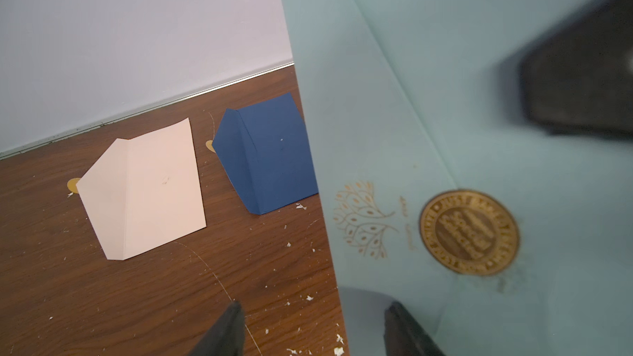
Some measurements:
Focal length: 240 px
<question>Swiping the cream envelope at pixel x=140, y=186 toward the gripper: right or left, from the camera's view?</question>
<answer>right</answer>
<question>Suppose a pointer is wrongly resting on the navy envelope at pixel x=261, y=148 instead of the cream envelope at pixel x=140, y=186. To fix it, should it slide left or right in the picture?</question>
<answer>left</answer>
